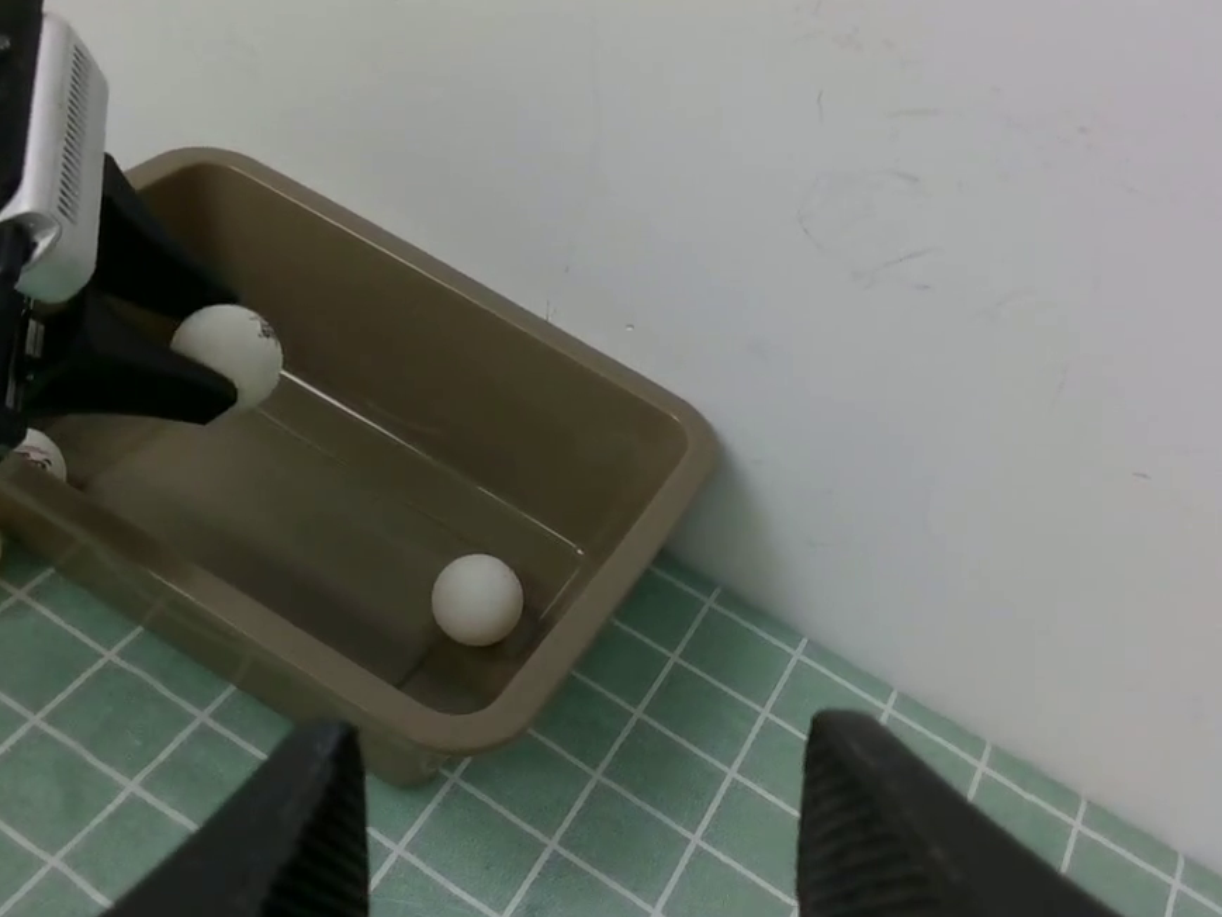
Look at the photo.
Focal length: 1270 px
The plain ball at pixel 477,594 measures 4.0 centimeters across.
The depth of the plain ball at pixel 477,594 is 55.8 centimeters.
